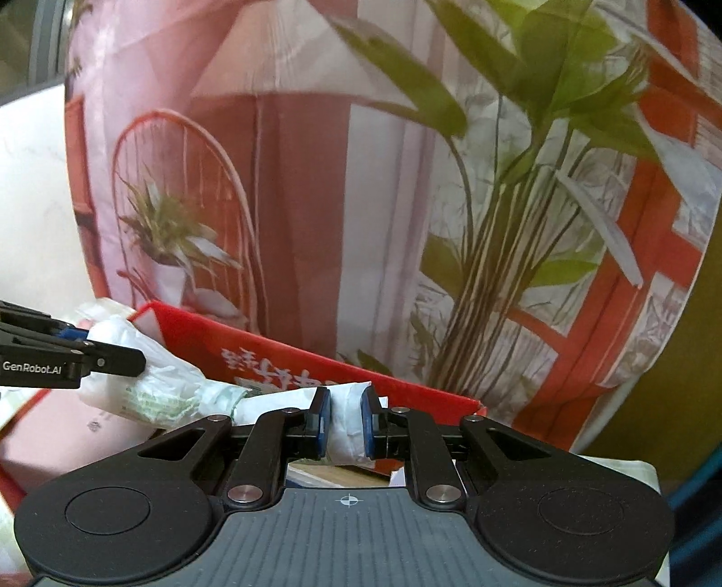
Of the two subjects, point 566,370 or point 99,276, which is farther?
point 99,276

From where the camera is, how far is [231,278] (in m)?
0.473

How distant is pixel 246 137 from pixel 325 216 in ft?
0.460

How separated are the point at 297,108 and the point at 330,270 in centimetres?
20.0

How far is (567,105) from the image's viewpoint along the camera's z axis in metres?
0.209

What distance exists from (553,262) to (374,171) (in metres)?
0.211

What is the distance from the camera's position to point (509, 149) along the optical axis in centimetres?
26.2

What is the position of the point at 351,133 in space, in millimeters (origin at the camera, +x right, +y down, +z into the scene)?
(7, -187, 311)

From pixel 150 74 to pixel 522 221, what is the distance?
56.7 centimetres

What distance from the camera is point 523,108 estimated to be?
0.764ft

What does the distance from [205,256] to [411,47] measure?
39.4 cm

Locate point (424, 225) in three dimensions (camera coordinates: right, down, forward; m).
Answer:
(0.085, -0.096, 0.346)

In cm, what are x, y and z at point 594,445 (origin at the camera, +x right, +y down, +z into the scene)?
(35.3, 18.5, 35.2)

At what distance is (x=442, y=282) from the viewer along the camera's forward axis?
0.376 metres

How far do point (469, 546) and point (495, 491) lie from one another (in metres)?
0.015

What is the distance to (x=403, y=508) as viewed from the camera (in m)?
0.053

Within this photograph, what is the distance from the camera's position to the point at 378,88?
10.81 inches

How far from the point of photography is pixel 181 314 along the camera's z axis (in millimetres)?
281

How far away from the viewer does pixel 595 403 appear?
12.92 inches

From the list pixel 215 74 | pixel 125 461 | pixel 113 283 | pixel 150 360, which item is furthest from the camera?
pixel 113 283

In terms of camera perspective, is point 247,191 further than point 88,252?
No

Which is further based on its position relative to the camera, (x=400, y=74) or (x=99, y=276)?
(x=99, y=276)

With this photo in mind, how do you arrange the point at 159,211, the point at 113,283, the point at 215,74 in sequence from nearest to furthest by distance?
the point at 215,74 → the point at 159,211 → the point at 113,283
